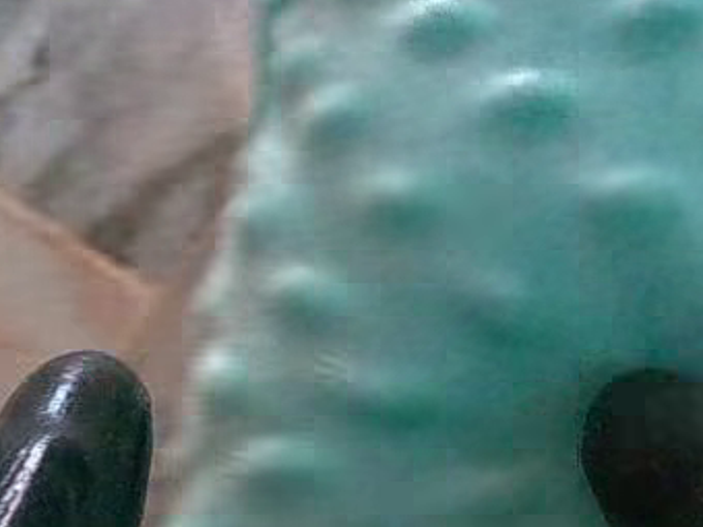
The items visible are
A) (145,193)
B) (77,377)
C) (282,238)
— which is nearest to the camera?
(77,377)

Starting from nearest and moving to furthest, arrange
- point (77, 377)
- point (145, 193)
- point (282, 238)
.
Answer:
point (77, 377) → point (282, 238) → point (145, 193)

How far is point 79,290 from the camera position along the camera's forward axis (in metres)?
0.48

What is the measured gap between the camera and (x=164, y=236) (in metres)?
0.49

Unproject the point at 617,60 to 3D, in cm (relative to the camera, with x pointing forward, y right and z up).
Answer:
(10.6, 3.2, 2.4)

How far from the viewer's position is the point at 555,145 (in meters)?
0.10

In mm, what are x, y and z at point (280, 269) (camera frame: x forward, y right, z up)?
(114, -10, -1)

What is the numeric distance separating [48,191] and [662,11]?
17.73 inches

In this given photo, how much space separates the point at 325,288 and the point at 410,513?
0.099 ft

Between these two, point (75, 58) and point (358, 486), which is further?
point (75, 58)

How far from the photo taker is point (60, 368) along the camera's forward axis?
9.9 centimetres

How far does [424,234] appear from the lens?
0.10 meters

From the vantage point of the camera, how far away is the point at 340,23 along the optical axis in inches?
4.80

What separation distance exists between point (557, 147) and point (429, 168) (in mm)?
15

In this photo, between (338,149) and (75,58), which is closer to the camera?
(338,149)

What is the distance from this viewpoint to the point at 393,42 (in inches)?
4.54

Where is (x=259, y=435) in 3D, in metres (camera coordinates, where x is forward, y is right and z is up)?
(0.107, -0.012, -0.022)

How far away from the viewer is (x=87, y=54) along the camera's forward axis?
538 millimetres

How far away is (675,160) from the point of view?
100 millimetres

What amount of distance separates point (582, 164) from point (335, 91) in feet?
0.11

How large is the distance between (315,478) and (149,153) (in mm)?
436

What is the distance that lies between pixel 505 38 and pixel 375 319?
1.54 inches

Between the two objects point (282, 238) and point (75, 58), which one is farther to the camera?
point (75, 58)
